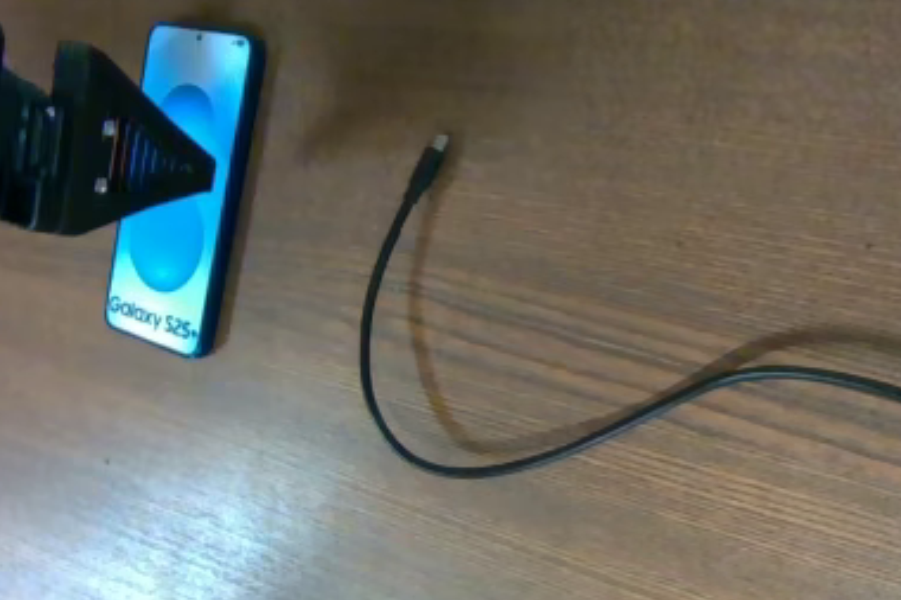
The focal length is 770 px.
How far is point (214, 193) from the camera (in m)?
0.373
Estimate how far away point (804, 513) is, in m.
0.275
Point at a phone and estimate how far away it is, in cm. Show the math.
Pixel: (205, 62)
Opposite edges: (157, 344), (210, 28)
Apparent size = √((210 - 157)² + (344 - 28)²) = 320 px
True size ≈ 15.8 cm
Depth = focal length · true size / apparent size = 770 · 15.8 / 320 = 38.0 cm
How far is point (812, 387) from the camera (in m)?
0.273
